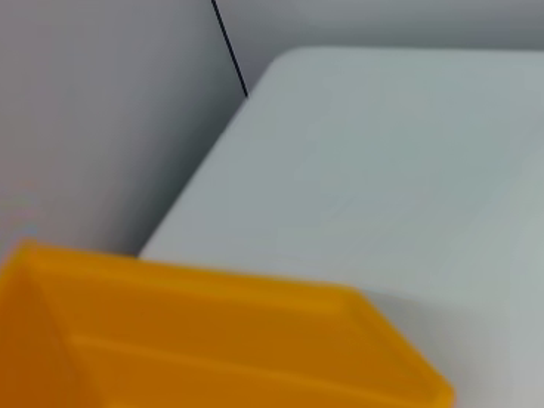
What's the depth to the trash can near (x=144, y=377)? Answer: 48.2 centimeters
Check if the spot at pixel (x=111, y=164) is closer to camera than the spot at pixel (x=274, y=309). Reply YES or NO. Answer: NO
For this image, is the spot at pixel (x=374, y=246) less than 20 centimeters away from the camera? Reply YES or NO. Answer: NO
The spot at pixel (x=28, y=302) — depth? Answer: 45.9 centimeters
Tell me how far into the scene the spot at pixel (x=22, y=19) sits, measured from the camera. Answer: 54.8 centimeters
Tell me the depth offset from the spot at pixel (x=120, y=395) to the spot at pixel (x=399, y=31). Answer: 23.4 centimeters
